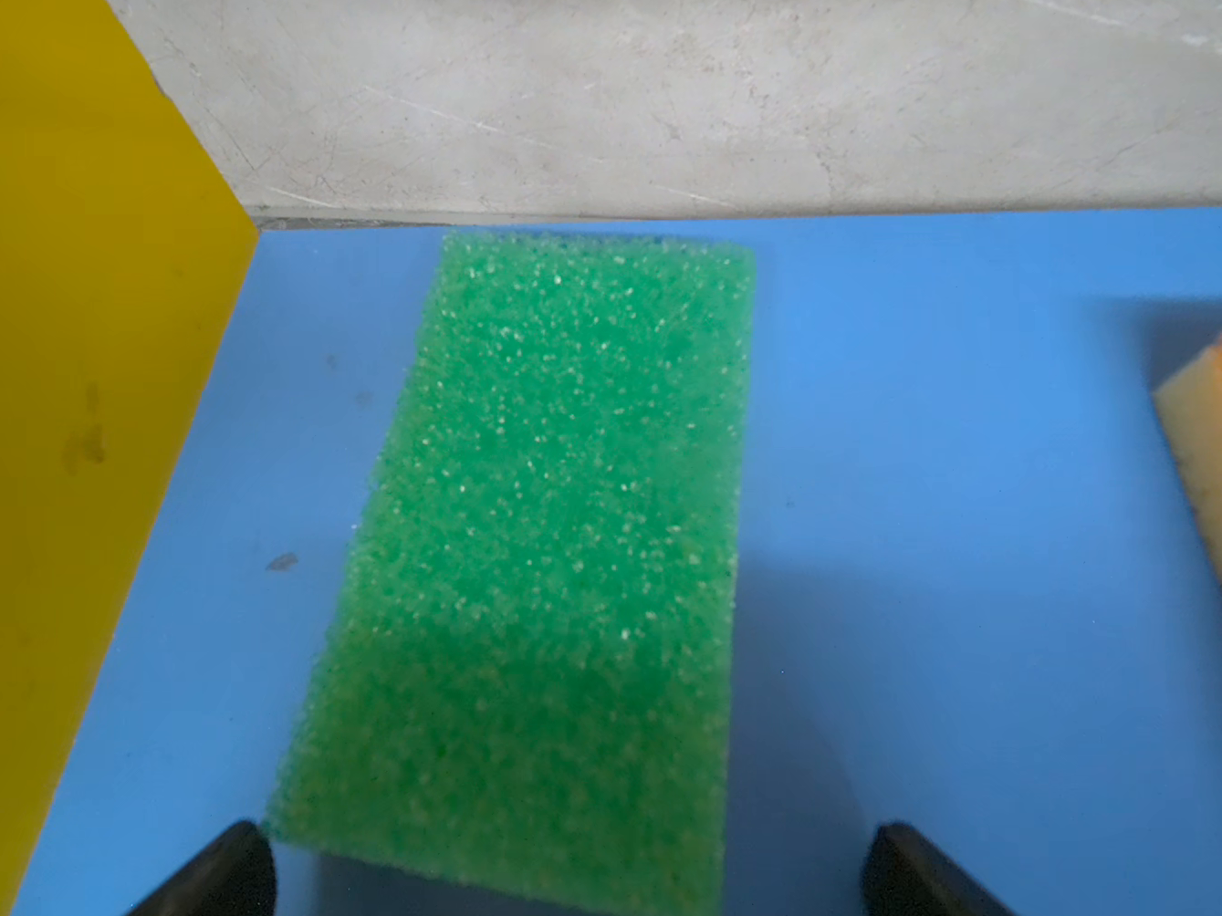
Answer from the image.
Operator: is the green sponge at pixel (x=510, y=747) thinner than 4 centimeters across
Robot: no
